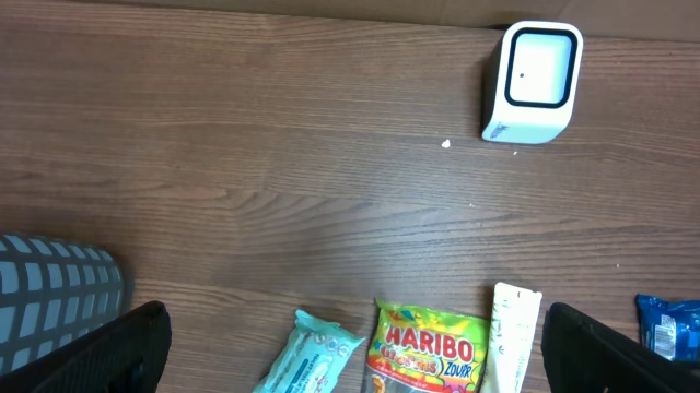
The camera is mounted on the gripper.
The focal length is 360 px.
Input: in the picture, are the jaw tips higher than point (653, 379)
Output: Yep.
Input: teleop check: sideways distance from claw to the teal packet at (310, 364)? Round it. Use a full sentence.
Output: Centering the tool tip on the teal packet at (310, 364) calls for a sideways translation of 2 inches to the left.
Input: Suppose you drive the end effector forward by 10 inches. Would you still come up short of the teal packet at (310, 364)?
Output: Nope.
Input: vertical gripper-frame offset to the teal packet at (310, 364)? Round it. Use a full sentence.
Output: To bring the jaws onto the teal packet at (310, 364) vertically in the wrist view, the gripper should travel 10 inches down.
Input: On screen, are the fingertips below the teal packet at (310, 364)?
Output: Nope.
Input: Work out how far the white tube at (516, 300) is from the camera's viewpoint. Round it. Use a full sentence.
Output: The white tube at (516, 300) sits 16 inches from the camera.
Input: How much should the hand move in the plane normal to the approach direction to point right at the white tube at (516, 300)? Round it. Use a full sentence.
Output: In gripper coordinates, pointing the fingers straight at the white tube at (516, 300) calls for a shift of 7 inches to the right and 8 inches down.
